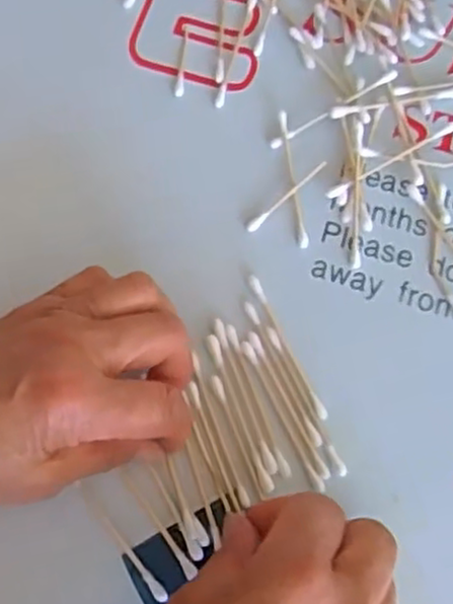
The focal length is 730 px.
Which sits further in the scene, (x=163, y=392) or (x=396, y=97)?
(x=396, y=97)

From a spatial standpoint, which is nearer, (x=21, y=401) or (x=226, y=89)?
(x=21, y=401)

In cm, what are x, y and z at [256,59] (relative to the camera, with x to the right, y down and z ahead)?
(1.6, -12.9, 38.5)

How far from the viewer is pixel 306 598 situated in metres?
0.243

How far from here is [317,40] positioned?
0.388 m

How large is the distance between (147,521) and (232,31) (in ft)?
0.837

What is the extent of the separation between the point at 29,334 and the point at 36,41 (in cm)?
19.3

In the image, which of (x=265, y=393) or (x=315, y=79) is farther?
(x=315, y=79)

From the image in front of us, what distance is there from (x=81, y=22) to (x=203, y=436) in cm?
23.3

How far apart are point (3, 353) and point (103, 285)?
0.050m

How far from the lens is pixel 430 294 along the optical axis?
1.169ft

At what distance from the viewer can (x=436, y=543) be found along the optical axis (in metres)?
0.325

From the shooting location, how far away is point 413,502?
12.99 inches

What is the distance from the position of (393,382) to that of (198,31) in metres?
0.210

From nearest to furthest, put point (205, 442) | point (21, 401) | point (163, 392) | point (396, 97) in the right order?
point (21, 401), point (163, 392), point (205, 442), point (396, 97)

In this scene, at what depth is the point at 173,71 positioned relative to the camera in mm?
382

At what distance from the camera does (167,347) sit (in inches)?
11.46

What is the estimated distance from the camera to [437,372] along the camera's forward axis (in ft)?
1.135

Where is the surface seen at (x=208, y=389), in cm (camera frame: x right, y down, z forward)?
(-0.9, 4.0, 33.3)

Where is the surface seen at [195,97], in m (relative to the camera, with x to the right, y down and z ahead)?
(-0.017, -0.107, 0.379)

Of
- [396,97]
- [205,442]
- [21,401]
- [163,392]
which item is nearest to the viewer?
[21,401]

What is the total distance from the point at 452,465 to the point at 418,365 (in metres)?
0.047

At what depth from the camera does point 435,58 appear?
39.2cm
